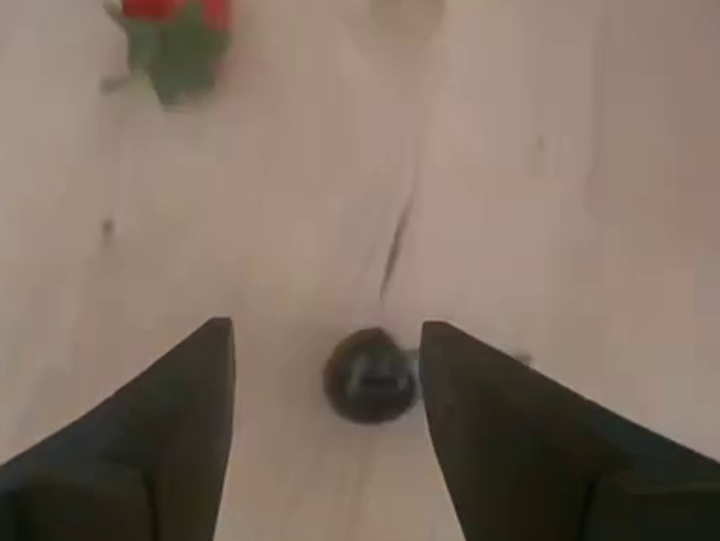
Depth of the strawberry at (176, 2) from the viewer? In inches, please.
Approximately 6.5 inches.
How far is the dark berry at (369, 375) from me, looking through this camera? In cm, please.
15.6 centimetres from the camera.
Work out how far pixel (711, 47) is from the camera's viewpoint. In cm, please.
18.1 centimetres or so.
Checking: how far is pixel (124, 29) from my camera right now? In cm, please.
It's about 16.8 centimetres away.
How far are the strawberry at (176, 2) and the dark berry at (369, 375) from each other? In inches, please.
approx 4.6 inches
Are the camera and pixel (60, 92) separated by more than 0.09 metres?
Yep.
